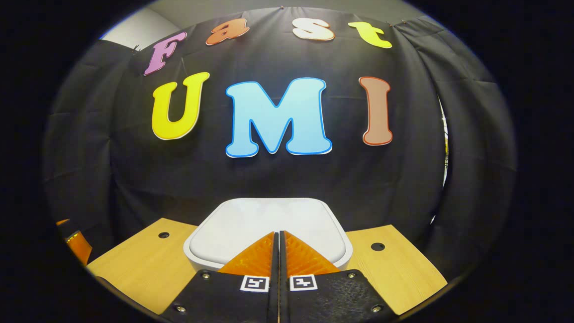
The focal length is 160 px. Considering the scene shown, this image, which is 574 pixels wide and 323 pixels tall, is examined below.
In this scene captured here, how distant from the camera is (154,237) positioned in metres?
0.430

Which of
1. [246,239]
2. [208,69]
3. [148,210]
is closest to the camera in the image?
[246,239]

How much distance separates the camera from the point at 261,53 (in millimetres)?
469

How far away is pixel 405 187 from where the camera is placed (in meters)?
0.539

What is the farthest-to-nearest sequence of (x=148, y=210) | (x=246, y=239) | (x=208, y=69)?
(x=148, y=210) > (x=208, y=69) > (x=246, y=239)

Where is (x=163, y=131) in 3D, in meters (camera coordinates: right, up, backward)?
(-0.499, 0.143, -0.491)

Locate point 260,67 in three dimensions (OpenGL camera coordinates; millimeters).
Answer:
(-91, 383, -474)

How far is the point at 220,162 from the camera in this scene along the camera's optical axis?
1.708 ft

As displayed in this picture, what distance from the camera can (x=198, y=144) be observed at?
511mm

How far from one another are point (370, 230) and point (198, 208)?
753mm

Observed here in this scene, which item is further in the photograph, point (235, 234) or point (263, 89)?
point (263, 89)

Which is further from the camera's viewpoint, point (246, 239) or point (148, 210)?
point (148, 210)

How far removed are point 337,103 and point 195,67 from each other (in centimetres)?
59.6

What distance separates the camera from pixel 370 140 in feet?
1.700

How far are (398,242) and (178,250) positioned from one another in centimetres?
85.3

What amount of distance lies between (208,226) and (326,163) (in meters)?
0.430

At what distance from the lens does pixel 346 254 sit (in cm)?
12.8

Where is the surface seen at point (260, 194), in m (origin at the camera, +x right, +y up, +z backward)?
(-0.092, -0.134, -0.543)

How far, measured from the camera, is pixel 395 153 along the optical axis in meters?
0.534

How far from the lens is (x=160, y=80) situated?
47.3cm

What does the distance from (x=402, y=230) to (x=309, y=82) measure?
2.741 feet

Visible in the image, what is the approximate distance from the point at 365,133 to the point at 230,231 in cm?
53.3

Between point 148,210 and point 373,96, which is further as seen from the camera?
point 148,210
